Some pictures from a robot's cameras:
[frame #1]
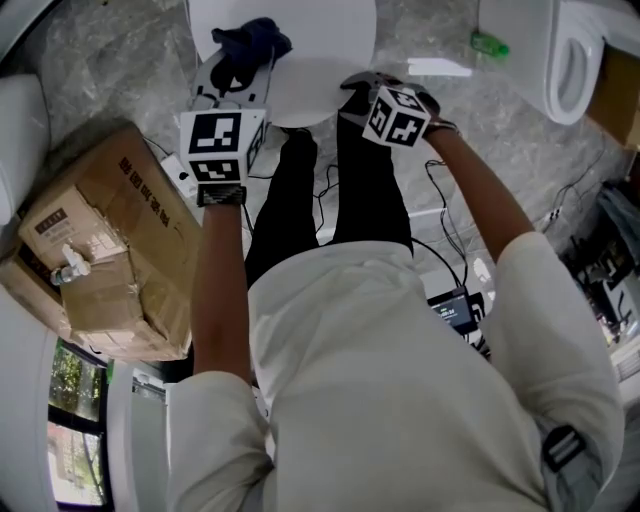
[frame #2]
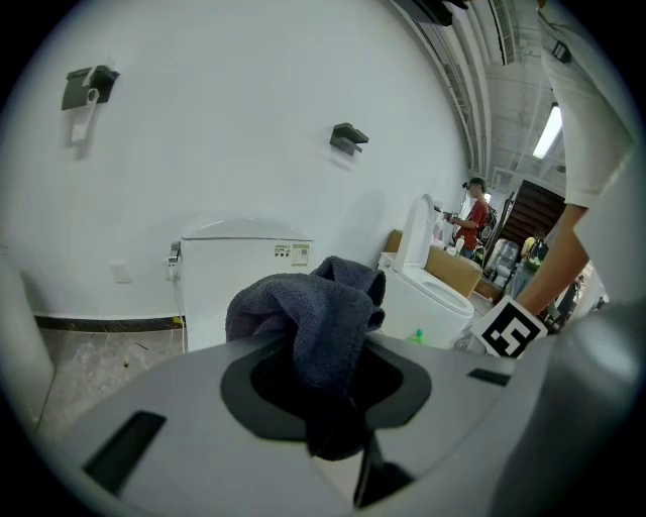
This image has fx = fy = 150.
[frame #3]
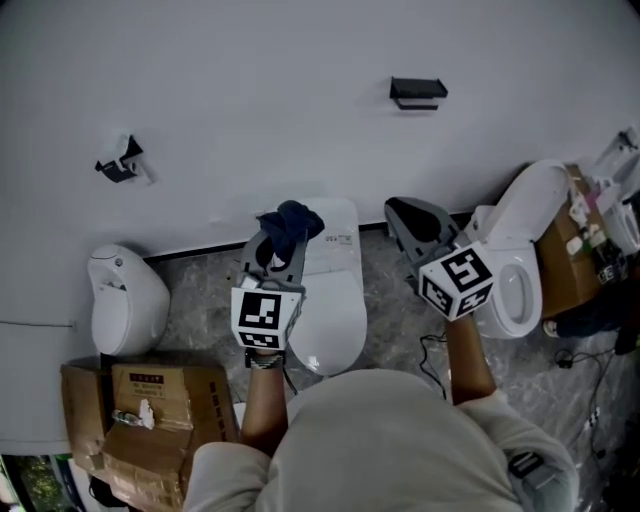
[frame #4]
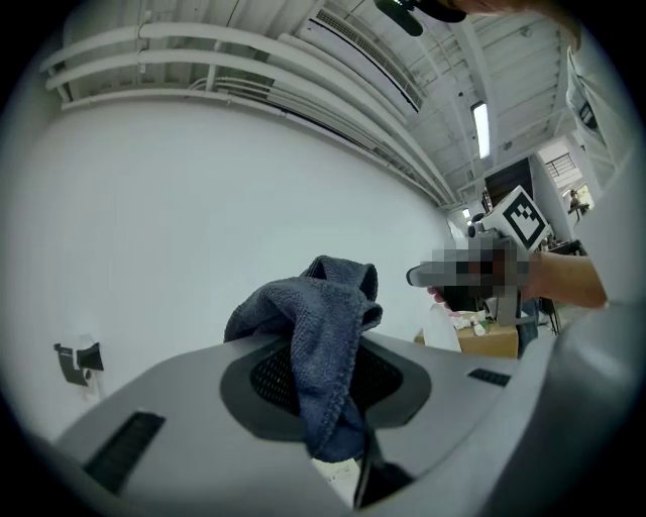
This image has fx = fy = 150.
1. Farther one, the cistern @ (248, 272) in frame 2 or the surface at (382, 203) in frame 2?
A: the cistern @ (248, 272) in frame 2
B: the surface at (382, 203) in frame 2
B: the surface at (382, 203) in frame 2
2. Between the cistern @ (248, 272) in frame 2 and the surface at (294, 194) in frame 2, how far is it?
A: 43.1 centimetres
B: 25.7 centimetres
A: 43.1 centimetres
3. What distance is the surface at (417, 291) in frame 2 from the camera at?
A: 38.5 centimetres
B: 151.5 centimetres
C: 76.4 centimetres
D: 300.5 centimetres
C: 76.4 centimetres
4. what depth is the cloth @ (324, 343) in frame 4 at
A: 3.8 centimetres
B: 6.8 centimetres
B: 6.8 centimetres
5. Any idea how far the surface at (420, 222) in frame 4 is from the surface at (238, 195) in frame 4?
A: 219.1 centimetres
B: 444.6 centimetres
A: 219.1 centimetres
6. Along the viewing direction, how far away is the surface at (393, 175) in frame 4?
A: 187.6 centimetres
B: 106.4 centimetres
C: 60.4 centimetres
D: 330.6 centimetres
A: 187.6 centimetres
